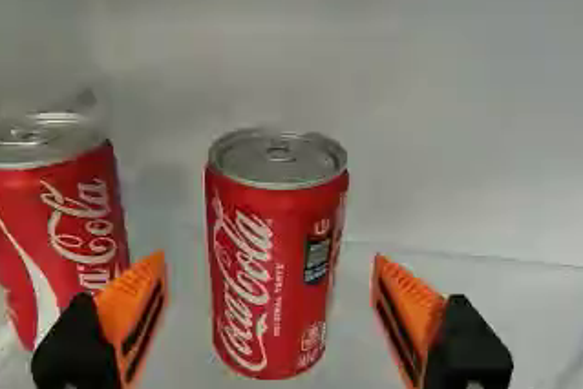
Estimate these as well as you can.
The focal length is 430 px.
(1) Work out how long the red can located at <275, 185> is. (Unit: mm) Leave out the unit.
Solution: 111
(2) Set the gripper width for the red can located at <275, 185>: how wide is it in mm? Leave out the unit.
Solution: 53
